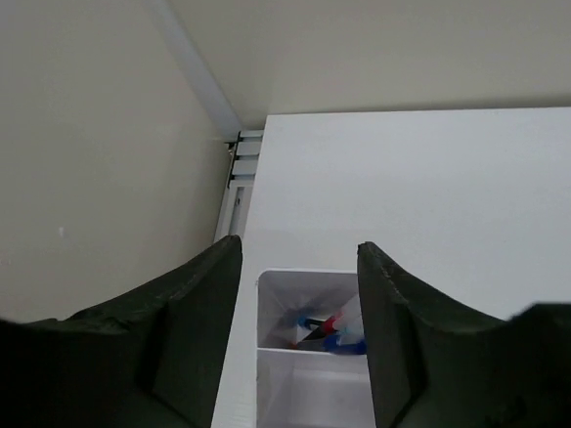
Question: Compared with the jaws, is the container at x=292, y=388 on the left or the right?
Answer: left

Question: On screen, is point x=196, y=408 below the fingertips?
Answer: yes

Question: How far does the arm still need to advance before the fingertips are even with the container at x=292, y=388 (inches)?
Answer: around 0.2in

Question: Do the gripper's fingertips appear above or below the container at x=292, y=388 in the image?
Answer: above

